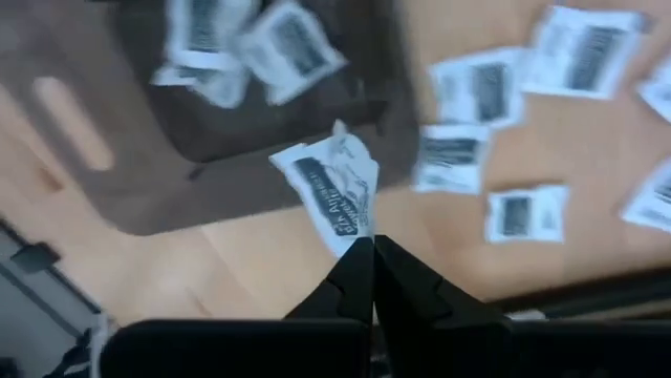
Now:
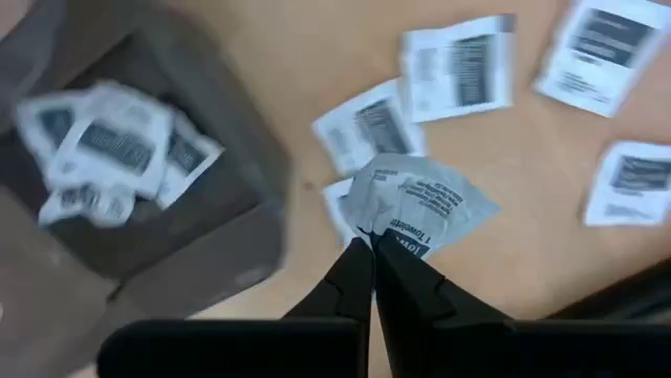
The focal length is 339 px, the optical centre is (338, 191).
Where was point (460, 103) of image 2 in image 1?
[569, 85]
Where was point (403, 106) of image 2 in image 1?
[519, 73]
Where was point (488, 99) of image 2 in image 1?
[593, 88]
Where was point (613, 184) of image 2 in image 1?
[659, 191]
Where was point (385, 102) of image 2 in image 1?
[502, 66]
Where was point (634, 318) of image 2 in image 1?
[624, 304]
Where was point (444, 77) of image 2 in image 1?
[565, 56]
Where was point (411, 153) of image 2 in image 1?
[505, 119]
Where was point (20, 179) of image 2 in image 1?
[131, 40]
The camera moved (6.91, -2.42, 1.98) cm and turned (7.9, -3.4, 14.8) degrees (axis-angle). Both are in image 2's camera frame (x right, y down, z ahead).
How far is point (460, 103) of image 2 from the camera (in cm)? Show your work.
In image 1: (569, 85)
Lens distortion: small
With the camera's turn undone = (569, 85) rotated by (-7.9, 3.4, -14.8) degrees = (559, 74)
Parallax in x = 559 − 460 = 99 px
Pixels from centre = 559 − 338 = 221 px
Depth = (focal length × move right − pixels from centre × move ahead) ÷ parallax = (339 × 6.91 − 221 × 1.98) ÷ 99 = (2342.49 − 437.58) ÷ 99 = 1904.91 ÷ 99 = 19.2 cm
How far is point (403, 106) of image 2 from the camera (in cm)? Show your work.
In image 1: (519, 73)
Lens distortion: small
With the camera's turn undone = (519, 73) rotated by (-7.9, 3.4, -14.8) degrees = (506, 77)
Parallax in x = 506 − 403 = 103 px
Pixels from centre = 506 − 338 = 168 px
Depth = (focal length × move right − pixels from centre × move ahead) ÷ parallax = (339 × 6.91 − 168 × 1.98) ÷ 103 = (2342.49 − 332.64) ÷ 103 = 2009.85 ÷ 103 = 19.5 cm
